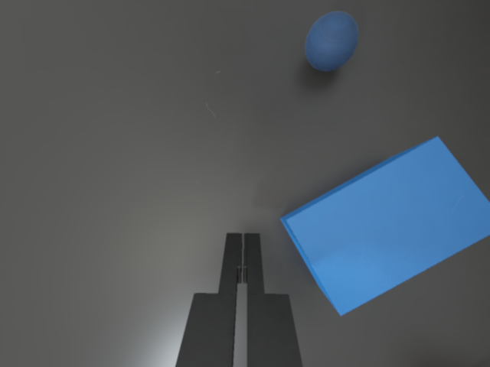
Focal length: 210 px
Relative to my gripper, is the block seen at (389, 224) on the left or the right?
Right!

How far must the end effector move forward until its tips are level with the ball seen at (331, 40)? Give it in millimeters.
72 mm.

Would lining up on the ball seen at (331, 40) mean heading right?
yes

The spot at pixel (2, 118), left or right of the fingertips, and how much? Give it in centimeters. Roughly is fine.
Should be 25 cm left.

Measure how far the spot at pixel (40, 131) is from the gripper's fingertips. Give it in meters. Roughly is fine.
0.23 m from the fingertips.

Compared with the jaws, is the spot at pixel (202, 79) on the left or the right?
Pretty sure it's left.

